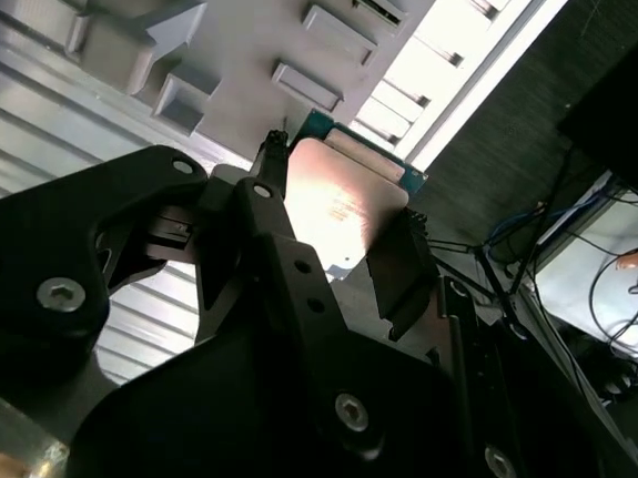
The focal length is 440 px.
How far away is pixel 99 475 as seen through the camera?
50mm

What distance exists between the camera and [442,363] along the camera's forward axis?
9.1cm

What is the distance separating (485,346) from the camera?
0.097m

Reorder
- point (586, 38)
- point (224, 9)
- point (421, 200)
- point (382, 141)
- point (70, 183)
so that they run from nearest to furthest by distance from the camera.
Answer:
point (70, 183) → point (224, 9) → point (382, 141) → point (586, 38) → point (421, 200)

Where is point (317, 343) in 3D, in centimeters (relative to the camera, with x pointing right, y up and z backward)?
(0.0, -1.7, -7.1)

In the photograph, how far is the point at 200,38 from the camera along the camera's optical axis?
1.072ft

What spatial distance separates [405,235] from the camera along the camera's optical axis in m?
0.142

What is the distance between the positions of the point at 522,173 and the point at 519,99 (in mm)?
235

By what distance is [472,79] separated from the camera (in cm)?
35.4

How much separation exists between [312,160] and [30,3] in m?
0.321

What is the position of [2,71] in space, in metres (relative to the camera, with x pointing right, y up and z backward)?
(-0.259, 0.137, -0.345)

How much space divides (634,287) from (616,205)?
350mm

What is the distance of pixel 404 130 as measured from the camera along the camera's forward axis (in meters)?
0.376

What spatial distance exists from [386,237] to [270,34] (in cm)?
23.9

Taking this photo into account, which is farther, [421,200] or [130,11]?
[421,200]

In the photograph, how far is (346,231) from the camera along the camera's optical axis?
153 mm

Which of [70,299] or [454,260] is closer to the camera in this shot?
[70,299]

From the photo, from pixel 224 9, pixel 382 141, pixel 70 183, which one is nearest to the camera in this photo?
pixel 70 183

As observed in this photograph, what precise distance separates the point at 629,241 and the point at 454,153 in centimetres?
57.3

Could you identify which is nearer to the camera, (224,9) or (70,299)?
(70,299)

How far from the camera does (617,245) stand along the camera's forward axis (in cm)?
131.3

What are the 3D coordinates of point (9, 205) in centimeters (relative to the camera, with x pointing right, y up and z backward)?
(-5.1, 0.6, -7.1)

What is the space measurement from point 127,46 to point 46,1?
0.187m
